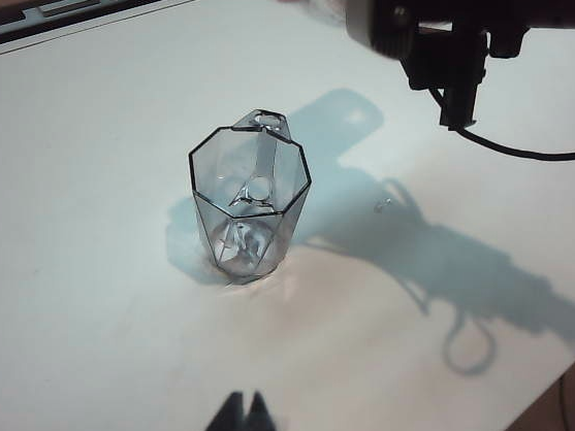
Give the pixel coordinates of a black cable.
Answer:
(529,154)

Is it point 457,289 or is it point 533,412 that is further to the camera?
point 457,289

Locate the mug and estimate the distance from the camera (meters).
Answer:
(251, 202), 0.393 meters

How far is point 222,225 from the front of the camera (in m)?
0.301

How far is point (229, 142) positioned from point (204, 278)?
0.111 meters

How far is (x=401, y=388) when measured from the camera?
1.117 feet

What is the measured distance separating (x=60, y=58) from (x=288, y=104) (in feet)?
0.790

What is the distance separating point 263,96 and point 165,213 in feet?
0.575

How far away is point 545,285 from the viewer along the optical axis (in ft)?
1.326

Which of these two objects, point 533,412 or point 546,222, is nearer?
point 533,412

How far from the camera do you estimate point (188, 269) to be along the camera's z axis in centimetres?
37.4

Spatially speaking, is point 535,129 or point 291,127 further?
point 535,129

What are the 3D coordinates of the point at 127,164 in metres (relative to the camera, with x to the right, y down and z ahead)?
(-0.144, -0.046, 0.426)

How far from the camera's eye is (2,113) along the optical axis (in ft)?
1.454

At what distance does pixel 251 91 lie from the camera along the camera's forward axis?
49.8 centimetres

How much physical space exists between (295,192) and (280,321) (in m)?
0.103

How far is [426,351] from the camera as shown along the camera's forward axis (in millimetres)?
358

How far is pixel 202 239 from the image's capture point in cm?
36.3

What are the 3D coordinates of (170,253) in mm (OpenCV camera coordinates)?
(-95, 31, 381)
